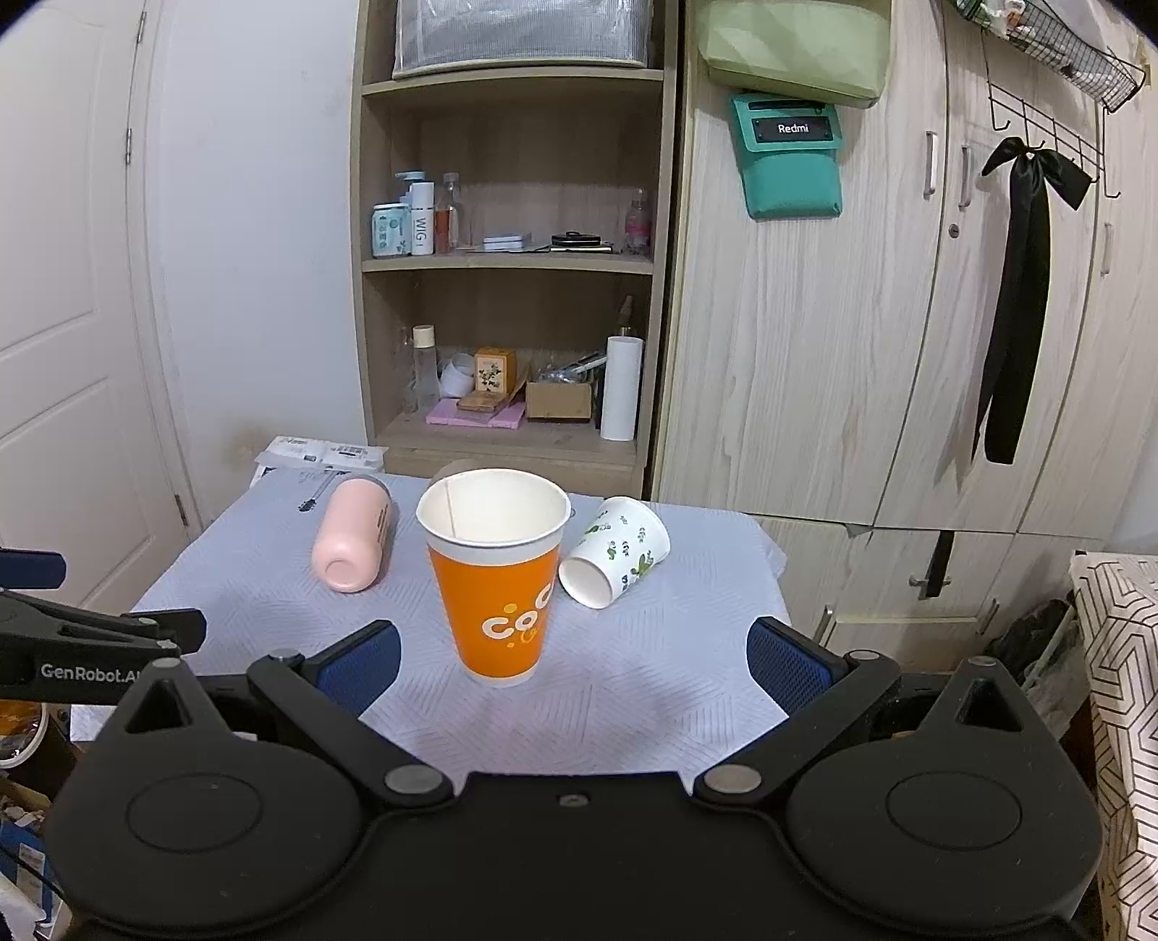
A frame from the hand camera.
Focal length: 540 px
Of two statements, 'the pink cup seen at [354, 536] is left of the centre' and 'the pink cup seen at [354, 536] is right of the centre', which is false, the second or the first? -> the second
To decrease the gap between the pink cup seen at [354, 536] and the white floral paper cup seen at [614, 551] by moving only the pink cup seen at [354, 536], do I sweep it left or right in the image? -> right
